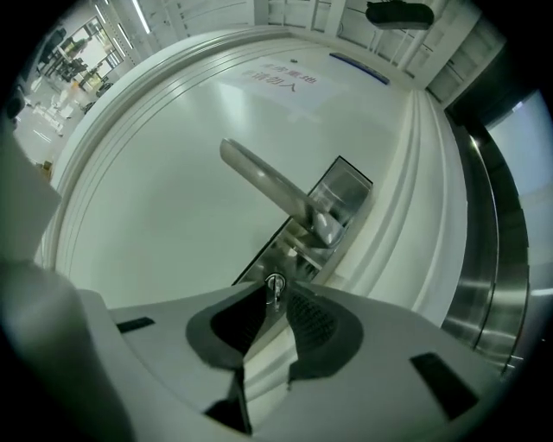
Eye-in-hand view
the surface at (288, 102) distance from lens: 20.8 centimeters
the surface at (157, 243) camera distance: 14.6 centimeters
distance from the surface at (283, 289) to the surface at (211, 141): 24.3 centimeters
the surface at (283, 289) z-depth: 14.0 centimeters
